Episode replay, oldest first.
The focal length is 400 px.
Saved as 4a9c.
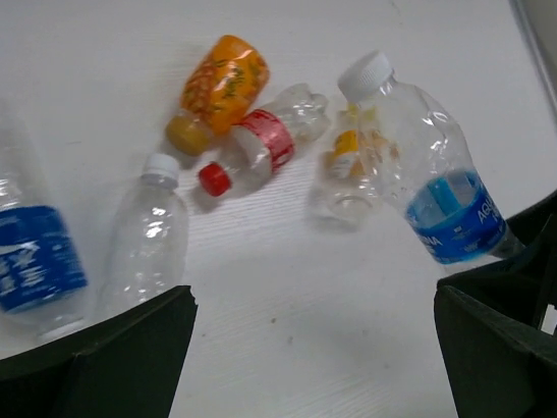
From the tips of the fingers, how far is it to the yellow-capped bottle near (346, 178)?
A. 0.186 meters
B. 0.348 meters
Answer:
B
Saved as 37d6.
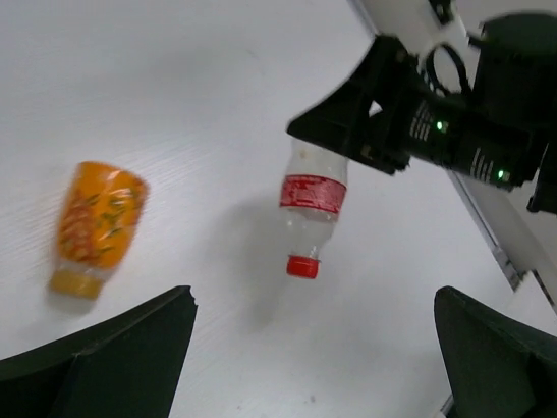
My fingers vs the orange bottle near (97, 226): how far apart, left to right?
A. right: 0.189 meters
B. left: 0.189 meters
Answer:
B
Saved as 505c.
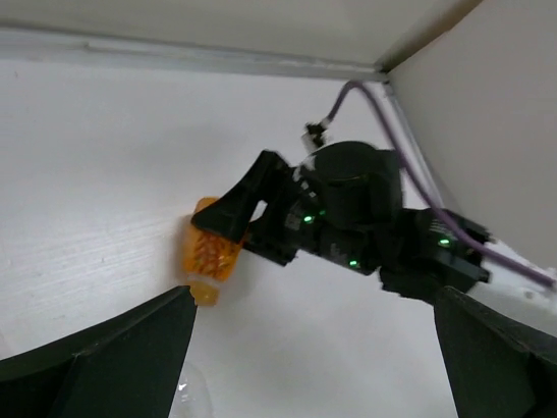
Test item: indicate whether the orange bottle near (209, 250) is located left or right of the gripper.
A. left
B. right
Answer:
A
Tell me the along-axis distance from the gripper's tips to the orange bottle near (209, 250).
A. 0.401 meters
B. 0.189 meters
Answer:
B
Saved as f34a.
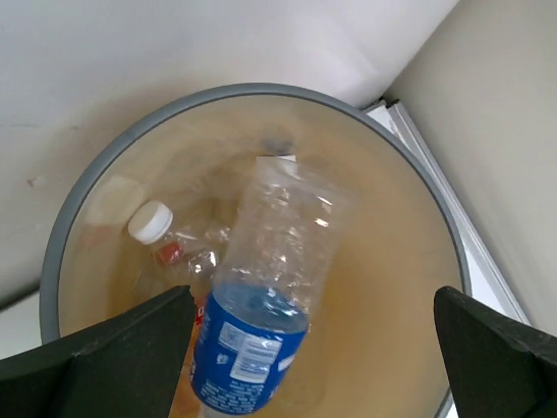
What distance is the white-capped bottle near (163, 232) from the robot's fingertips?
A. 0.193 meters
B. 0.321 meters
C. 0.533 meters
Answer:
A
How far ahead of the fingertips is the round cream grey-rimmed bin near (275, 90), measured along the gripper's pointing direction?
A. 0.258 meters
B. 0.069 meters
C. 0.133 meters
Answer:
C
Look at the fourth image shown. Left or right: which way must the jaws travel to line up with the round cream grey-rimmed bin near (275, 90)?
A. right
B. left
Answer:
B
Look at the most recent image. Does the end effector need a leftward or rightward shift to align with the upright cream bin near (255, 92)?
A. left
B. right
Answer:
A
